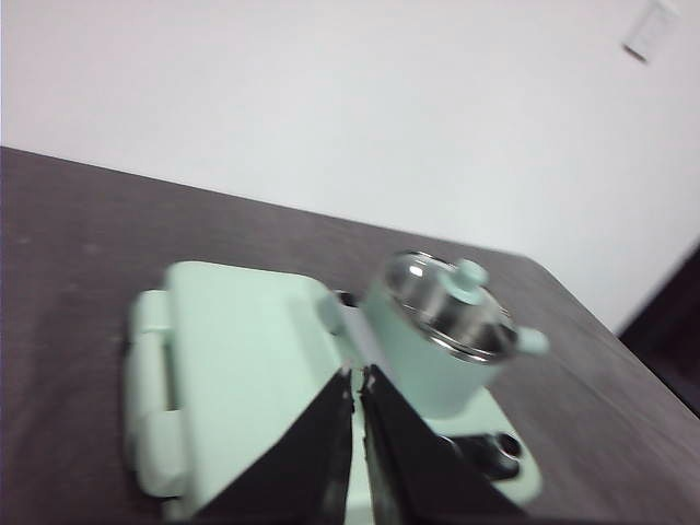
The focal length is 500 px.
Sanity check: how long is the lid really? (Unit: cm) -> ~15.1 centimetres
